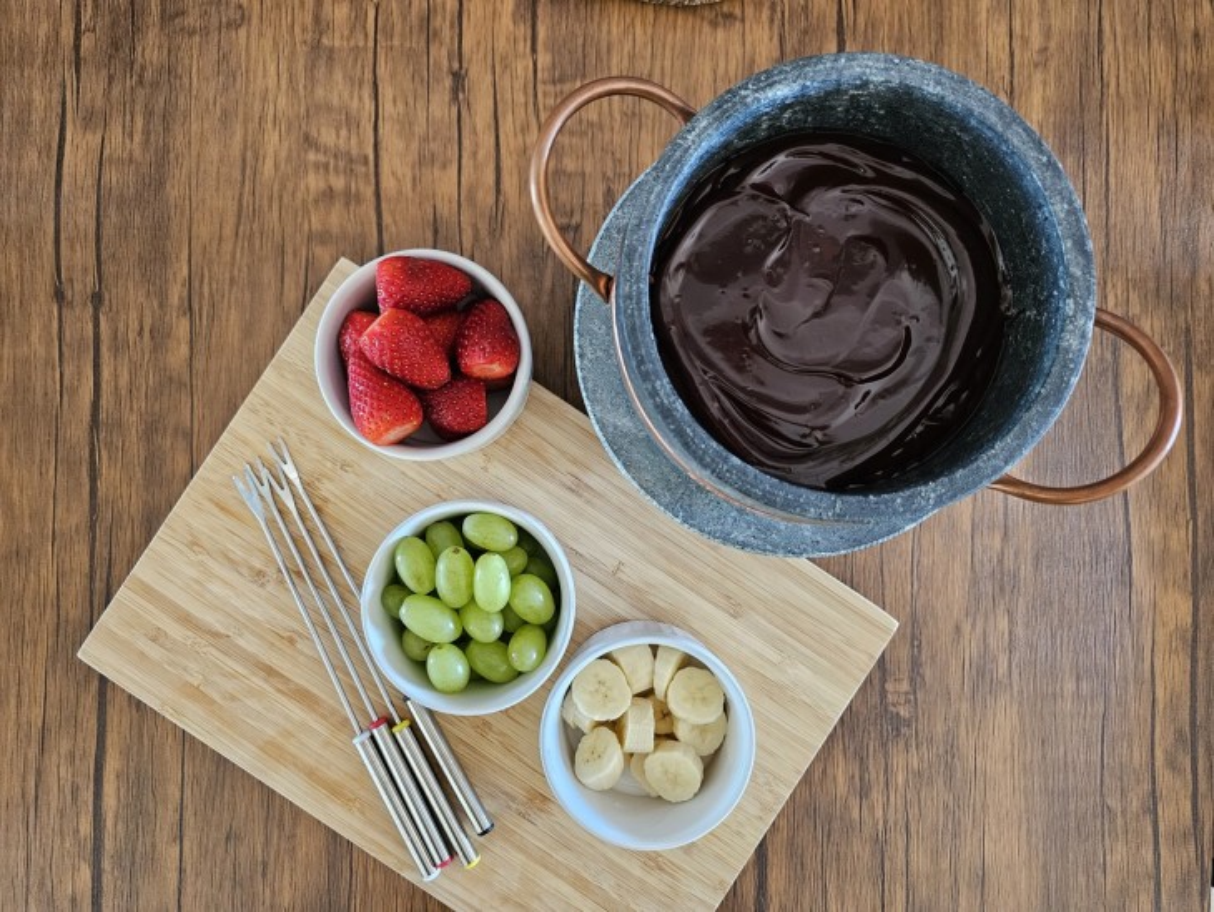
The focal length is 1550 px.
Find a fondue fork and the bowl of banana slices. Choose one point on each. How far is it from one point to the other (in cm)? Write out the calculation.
Fondue fork: at (378, 719), depth: about 81.8 cm
Bowl of banana slices: at (647, 738), depth: about 79.0 cm
Gap across the image: about 14.2 cm
Depth gap = 81.8 - 79.0 = 2.8 cm
Straight-line distance = sqrt(gap across the image^2 + depth gap^2) = sqrt(14.2^2 + 2.8^2) = 14.5 cm
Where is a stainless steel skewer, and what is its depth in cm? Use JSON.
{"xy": [350, 709], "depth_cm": 81.4}
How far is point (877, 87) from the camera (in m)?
0.621
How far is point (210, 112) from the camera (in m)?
0.869
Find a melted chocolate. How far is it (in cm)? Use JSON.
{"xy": [830, 308], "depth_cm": 62.3}
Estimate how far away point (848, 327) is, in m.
0.624
